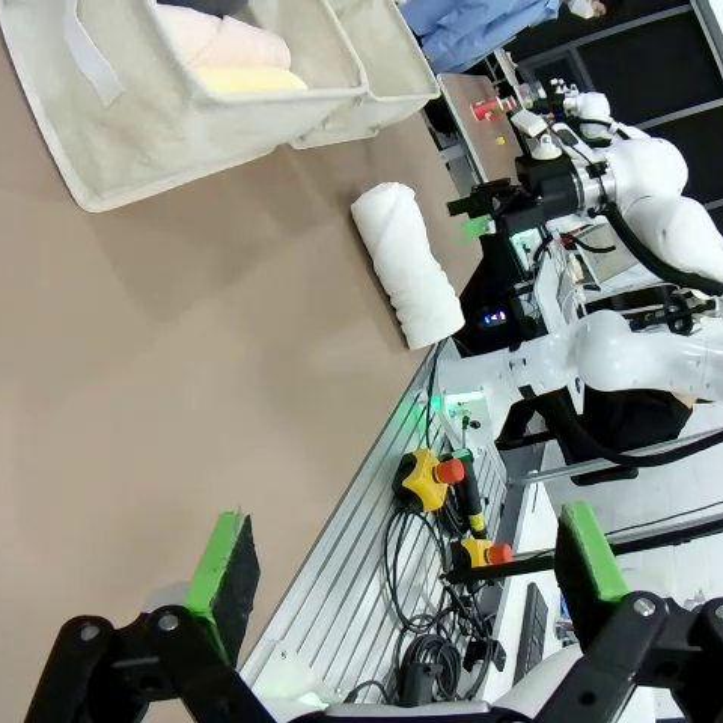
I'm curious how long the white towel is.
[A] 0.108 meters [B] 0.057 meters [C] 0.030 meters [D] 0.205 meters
D
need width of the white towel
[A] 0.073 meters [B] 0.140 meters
A
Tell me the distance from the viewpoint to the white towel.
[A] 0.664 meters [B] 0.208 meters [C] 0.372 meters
A
